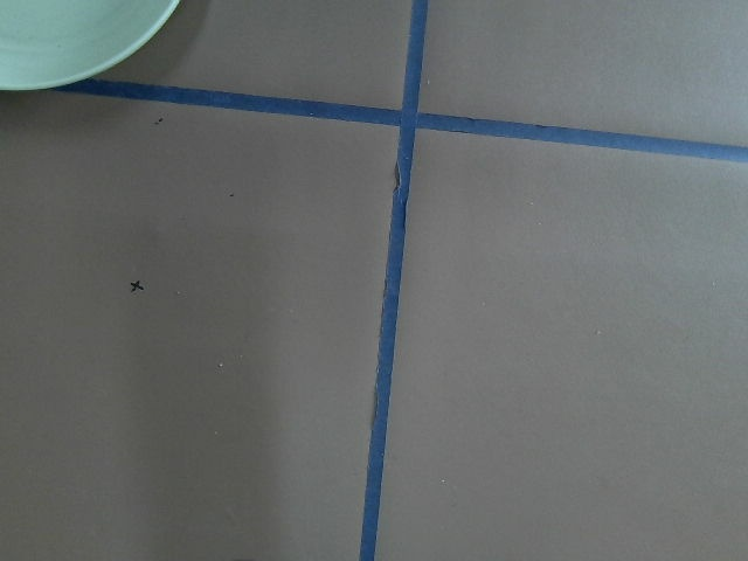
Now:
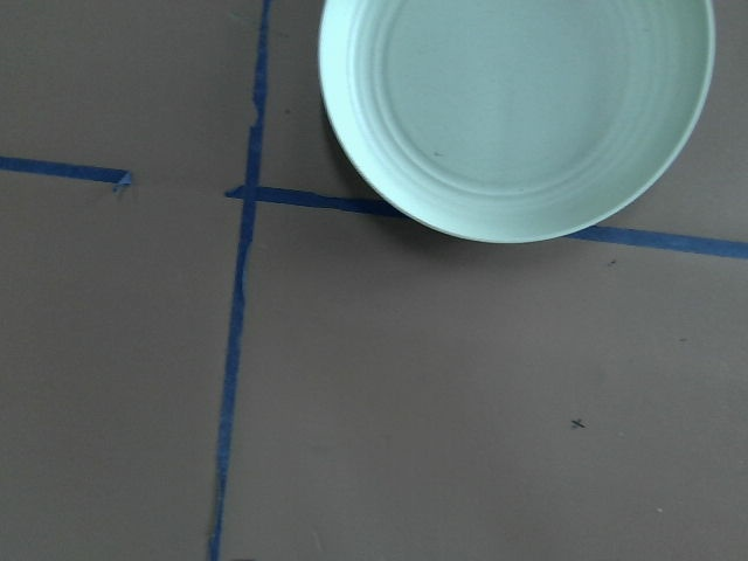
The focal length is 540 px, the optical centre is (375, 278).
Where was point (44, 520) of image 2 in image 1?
out of view
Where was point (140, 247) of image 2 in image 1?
out of view
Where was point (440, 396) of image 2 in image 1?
out of view
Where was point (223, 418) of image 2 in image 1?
out of view
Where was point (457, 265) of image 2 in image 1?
out of view
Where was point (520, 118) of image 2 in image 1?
out of view
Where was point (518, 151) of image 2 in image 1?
out of view
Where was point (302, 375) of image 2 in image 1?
out of view
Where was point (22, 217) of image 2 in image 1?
out of view
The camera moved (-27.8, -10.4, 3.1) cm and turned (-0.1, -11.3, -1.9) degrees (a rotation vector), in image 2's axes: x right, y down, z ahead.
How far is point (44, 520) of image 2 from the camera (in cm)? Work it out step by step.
Match in image 1: out of view, so can't triangulate
Depth ≈ 41.4 cm
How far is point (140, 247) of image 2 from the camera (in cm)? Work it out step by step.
Match in image 1: out of view, so can't triangulate
Depth ≈ 38.8 cm
